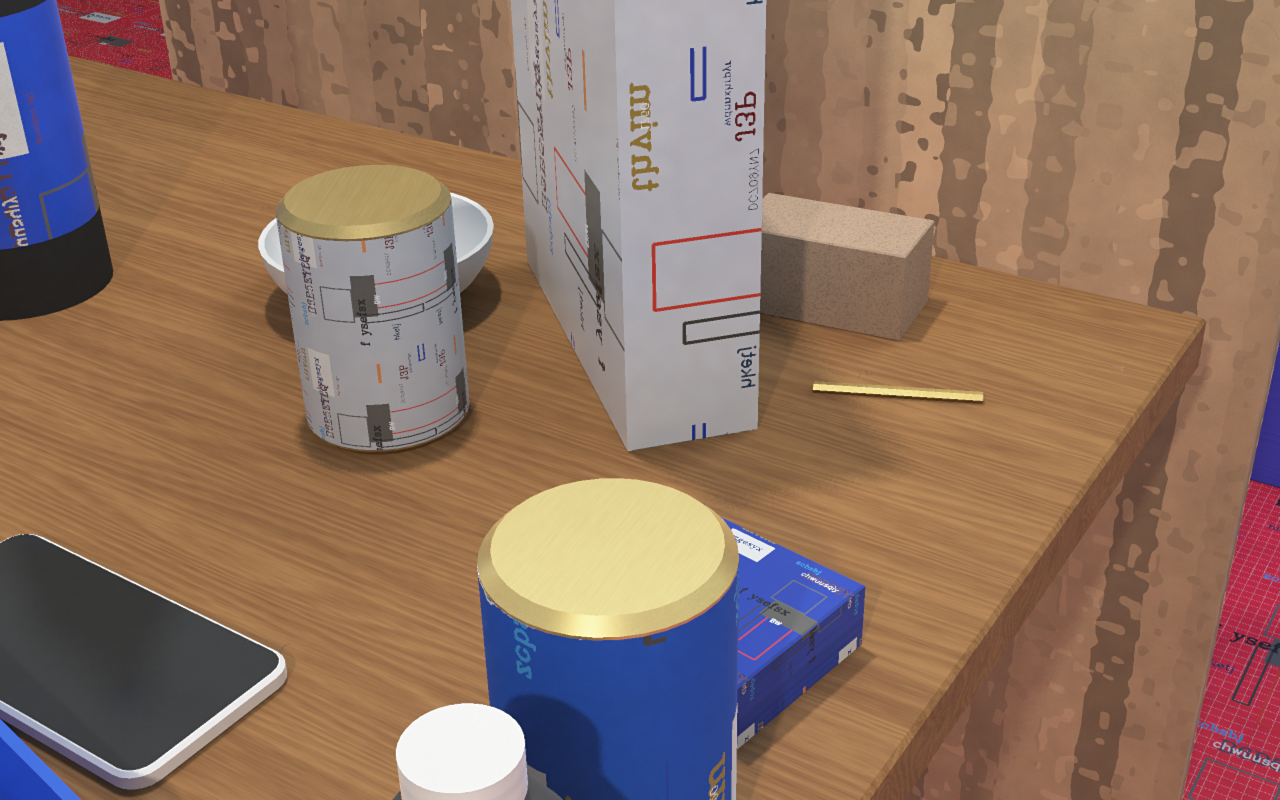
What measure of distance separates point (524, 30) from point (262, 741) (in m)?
0.38

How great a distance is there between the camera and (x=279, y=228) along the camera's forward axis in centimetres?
65.1

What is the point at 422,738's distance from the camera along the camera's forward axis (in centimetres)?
36.7

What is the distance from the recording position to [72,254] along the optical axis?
810 millimetres

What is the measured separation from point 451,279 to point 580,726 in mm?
289

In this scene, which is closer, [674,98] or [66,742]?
[66,742]

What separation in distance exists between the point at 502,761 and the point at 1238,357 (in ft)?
2.35

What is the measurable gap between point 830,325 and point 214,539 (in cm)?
32.0

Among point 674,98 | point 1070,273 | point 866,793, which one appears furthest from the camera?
point 1070,273

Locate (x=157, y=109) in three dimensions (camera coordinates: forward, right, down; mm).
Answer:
(1082, -335, -202)

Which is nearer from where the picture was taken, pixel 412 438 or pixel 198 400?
pixel 412 438

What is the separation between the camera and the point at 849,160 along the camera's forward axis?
1036 millimetres

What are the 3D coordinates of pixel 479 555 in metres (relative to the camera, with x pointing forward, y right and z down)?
(0.440, -0.045, 0.044)

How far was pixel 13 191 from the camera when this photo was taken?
30.57 inches

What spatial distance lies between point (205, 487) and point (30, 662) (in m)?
0.13

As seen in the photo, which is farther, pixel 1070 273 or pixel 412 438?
pixel 1070 273

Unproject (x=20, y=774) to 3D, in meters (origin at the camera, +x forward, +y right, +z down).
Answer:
(0.479, -0.190, 0.115)

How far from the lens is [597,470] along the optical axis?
26.49 inches

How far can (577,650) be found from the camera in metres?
0.41

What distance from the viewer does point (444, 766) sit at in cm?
35.8

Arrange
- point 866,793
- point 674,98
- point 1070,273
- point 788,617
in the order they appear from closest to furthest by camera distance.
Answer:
point 866,793
point 788,617
point 674,98
point 1070,273

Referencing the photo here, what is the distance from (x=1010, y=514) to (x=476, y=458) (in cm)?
22.9

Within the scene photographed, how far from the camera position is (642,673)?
0.42 metres
